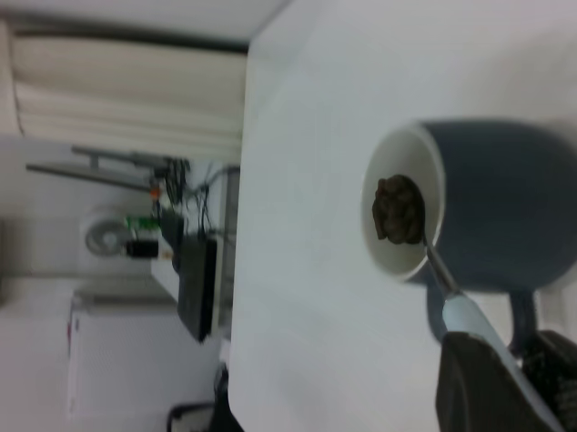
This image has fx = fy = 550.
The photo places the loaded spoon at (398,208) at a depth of 0.8 ft.
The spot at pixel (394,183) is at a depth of 0.9 ft.
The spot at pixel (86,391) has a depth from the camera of 7.7 ft.
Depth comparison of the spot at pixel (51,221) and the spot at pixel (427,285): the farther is the spot at pixel (51,221).
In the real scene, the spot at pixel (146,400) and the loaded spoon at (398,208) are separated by 7.9 ft, point to point.
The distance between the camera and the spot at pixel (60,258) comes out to 8.1 ft.
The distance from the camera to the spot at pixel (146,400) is 8.0 ft.
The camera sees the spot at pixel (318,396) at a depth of 1.8 ft.
